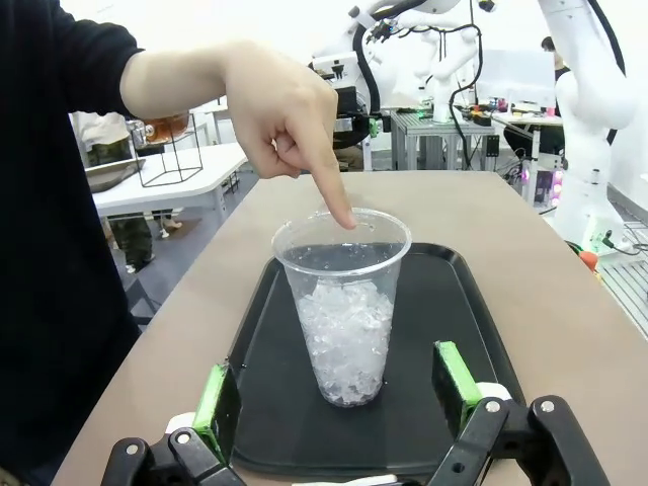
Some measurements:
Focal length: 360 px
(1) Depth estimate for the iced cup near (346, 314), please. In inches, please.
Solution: Around 9.1 inches.
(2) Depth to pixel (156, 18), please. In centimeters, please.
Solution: Close to 331.3 centimeters.
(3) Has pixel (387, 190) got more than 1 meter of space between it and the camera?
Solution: No.
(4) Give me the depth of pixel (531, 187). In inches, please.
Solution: Pixel (531, 187) sits about 92.2 inches away.
